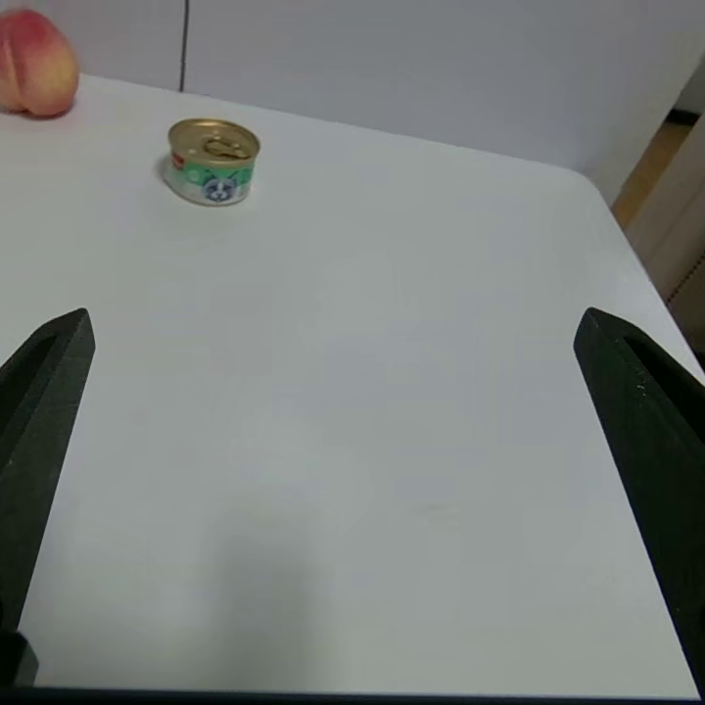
(1) Before I do anything, I need to know how wide the can at pixel (209, 172) is. Tell me briefly.
Solution: To grasp the can at pixel (209, 172), the gripper must open about 2.3in.
(2) Where along the depth axis is the can at pixel (209, 172), counting from the camera? Tell me briefly.
Solution: The camera sees the can at pixel (209, 172) at a depth of 17.6in.
